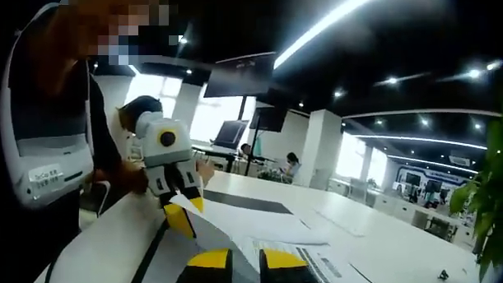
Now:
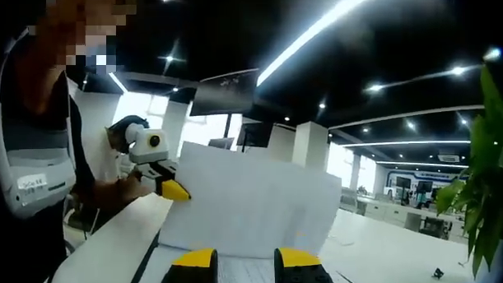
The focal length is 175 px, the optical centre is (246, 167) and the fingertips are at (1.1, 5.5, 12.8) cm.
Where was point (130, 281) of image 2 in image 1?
[136, 269]
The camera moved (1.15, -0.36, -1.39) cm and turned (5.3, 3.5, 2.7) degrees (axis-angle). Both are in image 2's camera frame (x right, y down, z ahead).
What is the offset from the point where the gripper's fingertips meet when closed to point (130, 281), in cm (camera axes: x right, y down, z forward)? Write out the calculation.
In image 1: (136, 269)
Lens distortion: too large to triangulate
Depth ~ 13.8 cm
Right of the camera ~ -13.7 cm
Down from the camera ~ 13.4 cm
From the fingertips = (right, down, depth) - fingertips = (-13.7, 13.4, 13.8) - (1.1, 5.5, 12.8) = (-14.8, 7.9, 1.0) cm
Would the fingertips close on that exact spot? no
